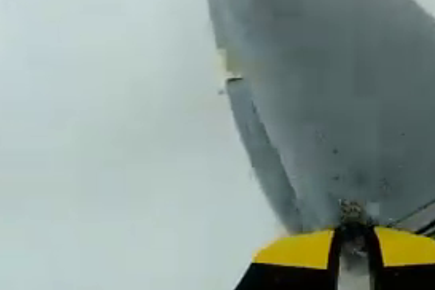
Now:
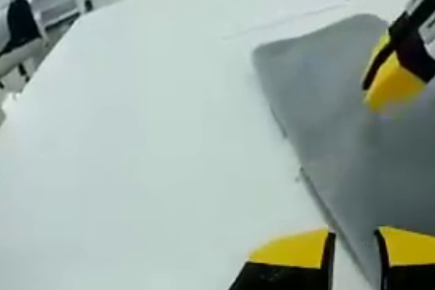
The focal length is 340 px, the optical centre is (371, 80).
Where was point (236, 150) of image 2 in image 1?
[169, 57]
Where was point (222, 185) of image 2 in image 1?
[146, 91]
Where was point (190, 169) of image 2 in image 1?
[119, 74]
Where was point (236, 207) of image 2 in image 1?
[155, 116]
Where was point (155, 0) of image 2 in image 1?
out of view
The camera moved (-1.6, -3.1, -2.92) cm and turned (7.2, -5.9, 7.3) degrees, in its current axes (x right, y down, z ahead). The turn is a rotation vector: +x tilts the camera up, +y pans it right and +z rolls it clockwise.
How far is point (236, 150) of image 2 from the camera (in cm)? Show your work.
Match in image 1: (169, 57)
Lens distortion: too large to triangulate
Depth ≈ 28.4 cm
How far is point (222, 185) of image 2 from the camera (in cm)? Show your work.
Match in image 1: (146, 91)
Lens distortion: too large to triangulate
Depth ≈ 24.8 cm
